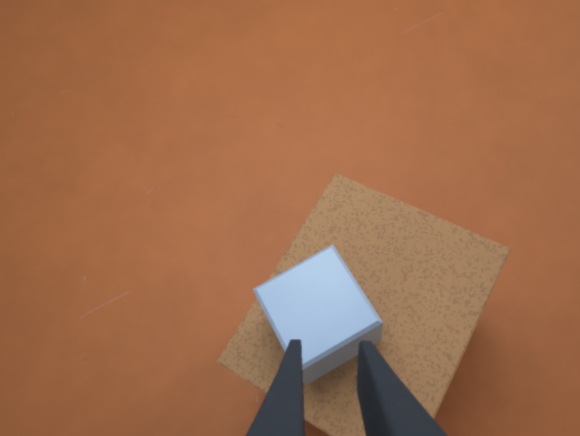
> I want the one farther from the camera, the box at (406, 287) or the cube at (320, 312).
the box
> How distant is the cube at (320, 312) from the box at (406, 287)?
0.048 meters
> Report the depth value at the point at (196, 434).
0.261 meters
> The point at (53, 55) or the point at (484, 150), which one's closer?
the point at (484, 150)
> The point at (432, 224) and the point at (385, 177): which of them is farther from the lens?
the point at (385, 177)
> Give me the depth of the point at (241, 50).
0.384 meters
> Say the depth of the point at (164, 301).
0.299 meters
